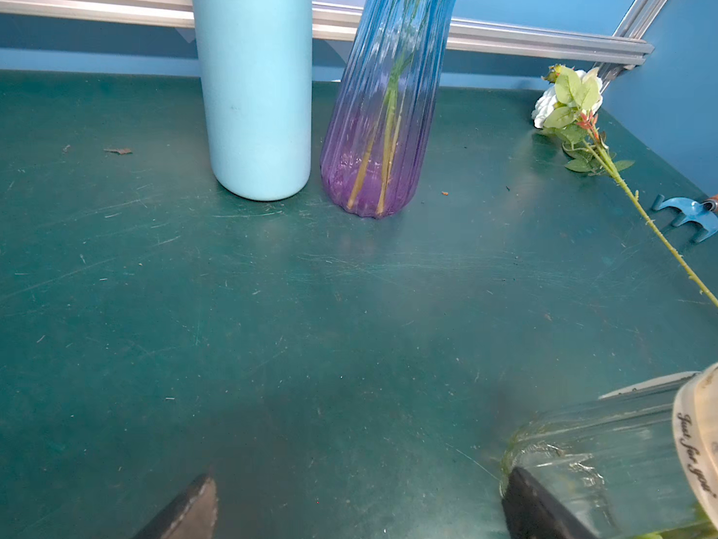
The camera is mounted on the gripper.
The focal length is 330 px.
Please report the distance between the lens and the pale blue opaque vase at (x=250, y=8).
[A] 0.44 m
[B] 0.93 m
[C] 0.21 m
[C] 0.21 m
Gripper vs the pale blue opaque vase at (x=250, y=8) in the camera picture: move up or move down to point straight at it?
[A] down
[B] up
[B] up
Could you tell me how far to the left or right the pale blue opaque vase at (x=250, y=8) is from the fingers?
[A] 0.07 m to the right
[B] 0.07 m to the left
[B] 0.07 m to the left
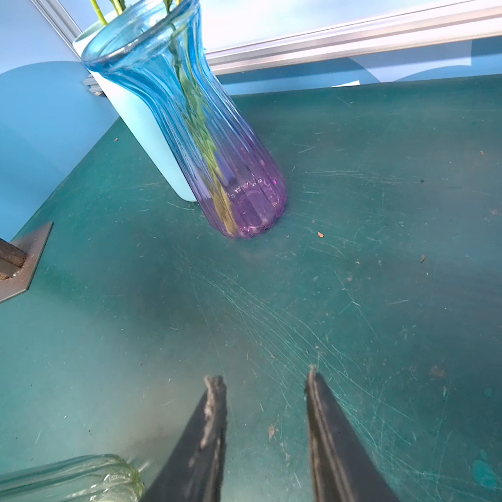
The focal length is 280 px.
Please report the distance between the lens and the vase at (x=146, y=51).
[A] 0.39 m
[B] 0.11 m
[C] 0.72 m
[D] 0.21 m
[D] 0.21 m
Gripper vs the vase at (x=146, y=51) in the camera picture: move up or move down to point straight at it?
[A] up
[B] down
[A] up
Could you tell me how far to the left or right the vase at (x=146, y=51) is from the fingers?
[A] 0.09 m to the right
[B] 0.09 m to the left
[B] 0.09 m to the left
